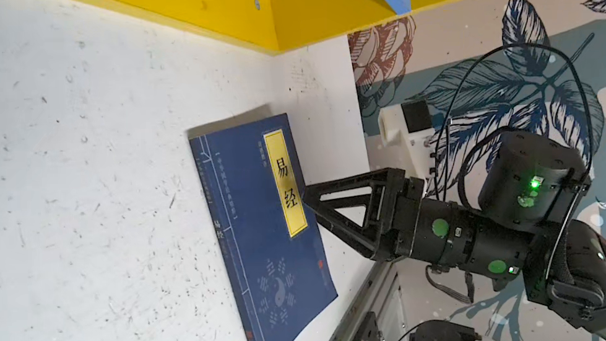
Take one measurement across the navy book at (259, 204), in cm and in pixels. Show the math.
Actual size ~ 18.5 cm
Endpoints: (237, 125), (296, 334)
Size in the image = sqrt((296 - 237)**2 + (334 - 125)**2) = 217 px
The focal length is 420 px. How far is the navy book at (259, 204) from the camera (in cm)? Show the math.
Depth = focal length * actual size / size in the image = 420 * 18.5 / 217 = 35.8 cm
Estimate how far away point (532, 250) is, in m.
0.370
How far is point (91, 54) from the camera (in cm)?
22.9
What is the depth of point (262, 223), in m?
0.358
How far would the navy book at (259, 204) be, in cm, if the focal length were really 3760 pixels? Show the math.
Depth = focal length * actual size / size in the image = 3760 * 18.5 / 217 = 320.6 cm
